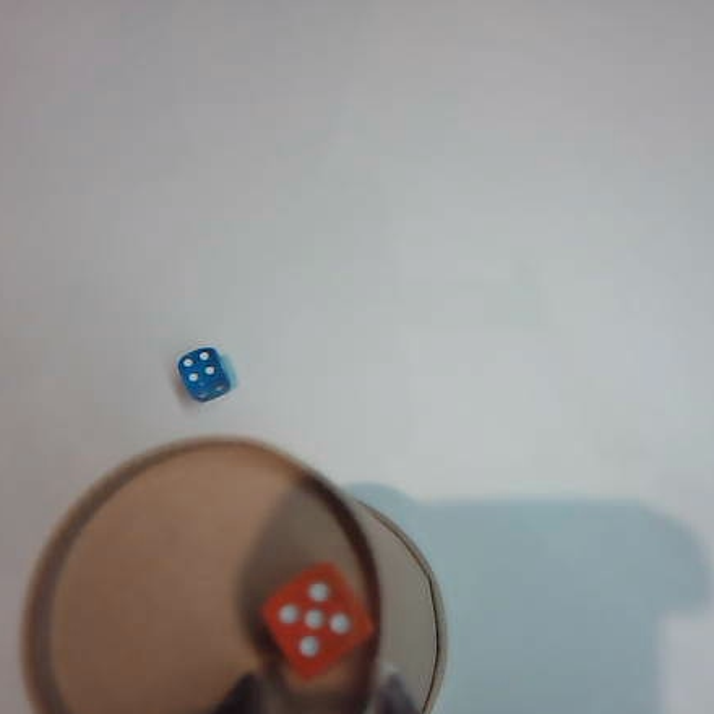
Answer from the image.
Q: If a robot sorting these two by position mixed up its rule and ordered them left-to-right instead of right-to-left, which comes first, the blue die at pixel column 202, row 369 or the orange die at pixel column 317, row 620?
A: the blue die
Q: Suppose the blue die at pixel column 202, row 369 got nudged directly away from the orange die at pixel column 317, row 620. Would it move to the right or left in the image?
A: left
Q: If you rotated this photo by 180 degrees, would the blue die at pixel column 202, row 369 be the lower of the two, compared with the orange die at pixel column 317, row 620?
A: yes
